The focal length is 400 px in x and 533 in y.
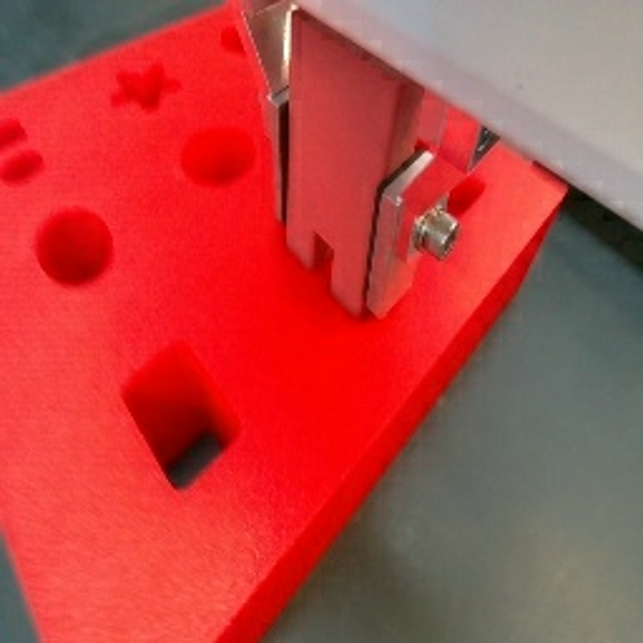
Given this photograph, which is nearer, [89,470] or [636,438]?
[89,470]

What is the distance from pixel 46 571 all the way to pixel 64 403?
3.8cm

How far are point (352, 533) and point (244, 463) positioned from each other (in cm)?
6.1

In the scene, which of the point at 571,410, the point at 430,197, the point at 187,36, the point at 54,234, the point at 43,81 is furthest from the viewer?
the point at 187,36

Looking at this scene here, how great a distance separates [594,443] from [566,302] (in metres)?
0.065

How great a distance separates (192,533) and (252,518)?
0.64 inches

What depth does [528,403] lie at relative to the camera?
185 millimetres

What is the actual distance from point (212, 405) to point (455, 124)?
0.106 meters

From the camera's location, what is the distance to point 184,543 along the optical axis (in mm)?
104

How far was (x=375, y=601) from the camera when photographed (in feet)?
0.469

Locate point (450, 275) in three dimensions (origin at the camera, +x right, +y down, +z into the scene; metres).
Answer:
(0.054, -0.015, 0.154)

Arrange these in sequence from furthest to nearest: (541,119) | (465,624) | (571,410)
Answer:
1. (571,410)
2. (465,624)
3. (541,119)

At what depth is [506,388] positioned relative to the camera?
0.620ft

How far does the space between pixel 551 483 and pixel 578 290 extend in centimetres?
9.8

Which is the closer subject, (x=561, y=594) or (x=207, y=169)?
(x=561, y=594)

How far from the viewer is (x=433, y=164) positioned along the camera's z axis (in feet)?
0.346

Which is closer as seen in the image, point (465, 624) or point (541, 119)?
point (541, 119)

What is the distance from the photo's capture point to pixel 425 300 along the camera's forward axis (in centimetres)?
14.8

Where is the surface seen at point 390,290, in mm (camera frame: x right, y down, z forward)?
(26, -9, 131)

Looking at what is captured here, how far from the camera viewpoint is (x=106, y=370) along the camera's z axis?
0.421ft

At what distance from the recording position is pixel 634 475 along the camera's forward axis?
0.558ft

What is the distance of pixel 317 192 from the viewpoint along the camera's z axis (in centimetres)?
12.8

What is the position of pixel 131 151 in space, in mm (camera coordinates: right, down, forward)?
(-86, -61, 185)
